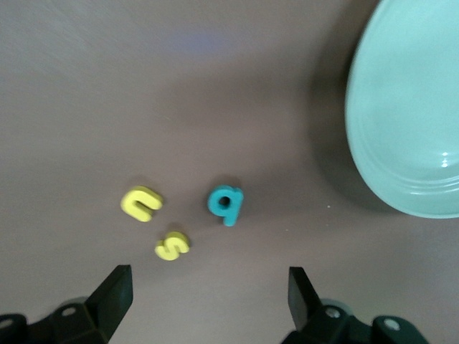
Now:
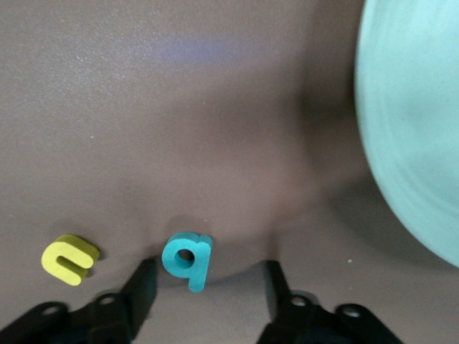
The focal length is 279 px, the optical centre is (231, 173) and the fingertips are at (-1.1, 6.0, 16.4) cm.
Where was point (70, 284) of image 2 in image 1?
[141, 220]
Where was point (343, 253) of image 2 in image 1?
[324, 201]
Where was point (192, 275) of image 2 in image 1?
[228, 214]
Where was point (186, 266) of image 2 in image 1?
[224, 208]
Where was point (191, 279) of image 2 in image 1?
[226, 217]
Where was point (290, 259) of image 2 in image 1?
[289, 204]
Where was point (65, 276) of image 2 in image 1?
[138, 214]
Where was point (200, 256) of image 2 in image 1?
[235, 201]
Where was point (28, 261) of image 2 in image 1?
[108, 205]
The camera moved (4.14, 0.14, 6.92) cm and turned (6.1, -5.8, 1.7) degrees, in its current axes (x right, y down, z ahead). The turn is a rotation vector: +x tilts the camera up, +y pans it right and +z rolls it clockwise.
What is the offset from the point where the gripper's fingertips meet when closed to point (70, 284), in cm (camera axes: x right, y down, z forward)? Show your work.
In image 1: (141, 220)
Lens distortion: small
With the camera's turn undone = (141, 220) rotated by (-6.1, 5.8, -1.7) degrees = (171, 252)
Parallax in x = 171 - 70 = 101 px
Pixels from centre = 171 - 231 = -60 px
Depth = (focal length · move right - pixels from centre · move ahead) / parallax = (279 · 4.14 - (-60) · 6.92) / 101 = (1155.06 - (-415.2)) / 101 = 1570.26 / 101 = 15.5 cm
Right of the camera = (x - centre x) · depth / focal length = (70 - 231) · 15.5 / 279 = -8.9 cm
Down from the camera = (y - centre y) · depth / focal length = (284 - 173) · 15.5 / 279 = 6.2 cm
From the fingertips = (right, down, depth) - fingertips = (-8.9, 6.2, 15.5) - (-1.1, 6.0, 16.4) = (-7.8, 0.2, -0.9) cm
Would closing now pinch that exact spot? no
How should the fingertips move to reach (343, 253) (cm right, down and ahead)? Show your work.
In image 1: (324, 201)
Lens distortion: small
With the camera's turn undone = (324, 201) rotated by (-6.1, 5.8, -1.7) degrees = (360, 230)
Parallax in y = 230 - 253 = -23 px
Pixels from centre = 230 - 173 = 57 px
Depth = (focal length · move down - pixels from centre · move ahead) / parallax = (279 · 0.14 - 57 · 6.92) / (-23) = (39.06 - 394.44) / (-23) = -355.38 / (-23) = 15.5 cm
Right of the camera = (x - centre x) · depth / focal length = (343 - 231) · 15.5 / 279 = 6.2 cm
Down from the camera = (y - centre y) · depth / focal length = (253 - 173) · 15.5 / 279 = 4.4 cm
From the fingertips = (right, down, depth) - fingertips = (6.2, 4.4, 15.5) - (-1.1, 6.0, 16.4) = (7.3, -1.6, -0.9) cm
Would closing now pinch that exact spot? no
